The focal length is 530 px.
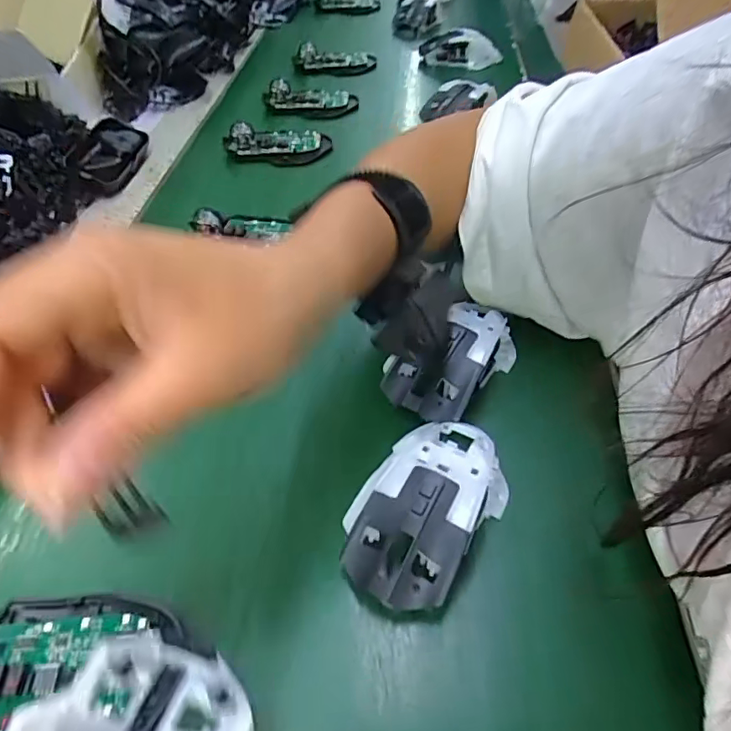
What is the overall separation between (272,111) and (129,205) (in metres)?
0.251

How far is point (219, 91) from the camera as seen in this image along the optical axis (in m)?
0.732

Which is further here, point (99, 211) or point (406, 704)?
point (99, 211)

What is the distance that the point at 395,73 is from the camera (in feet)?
2.697

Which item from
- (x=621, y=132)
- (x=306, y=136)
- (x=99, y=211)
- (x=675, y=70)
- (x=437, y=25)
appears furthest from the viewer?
(x=437, y=25)

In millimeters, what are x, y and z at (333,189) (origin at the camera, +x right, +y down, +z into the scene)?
(-16, -87, 258)

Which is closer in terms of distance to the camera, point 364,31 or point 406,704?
point 406,704

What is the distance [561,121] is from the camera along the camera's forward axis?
0.276m

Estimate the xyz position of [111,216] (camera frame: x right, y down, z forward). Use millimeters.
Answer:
(-248, -145, 513)

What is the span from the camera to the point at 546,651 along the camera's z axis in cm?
28.8

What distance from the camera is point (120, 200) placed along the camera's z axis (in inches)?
20.51

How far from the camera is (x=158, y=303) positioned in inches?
5.97

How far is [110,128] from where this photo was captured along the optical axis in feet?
1.832

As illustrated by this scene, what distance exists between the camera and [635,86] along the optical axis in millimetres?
244

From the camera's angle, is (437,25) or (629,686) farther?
(437,25)

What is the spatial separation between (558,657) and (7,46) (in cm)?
71.6

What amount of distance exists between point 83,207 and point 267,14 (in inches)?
27.20

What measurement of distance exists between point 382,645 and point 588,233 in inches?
9.94

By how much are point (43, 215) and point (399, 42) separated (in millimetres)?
668

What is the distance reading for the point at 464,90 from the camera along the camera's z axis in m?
0.624

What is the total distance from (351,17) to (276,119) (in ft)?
1.675

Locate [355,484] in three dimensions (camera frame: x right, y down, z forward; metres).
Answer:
(-0.006, 0.071, 0.315)

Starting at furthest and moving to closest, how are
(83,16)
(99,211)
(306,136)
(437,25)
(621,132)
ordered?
(437,25), (83,16), (306,136), (99,211), (621,132)
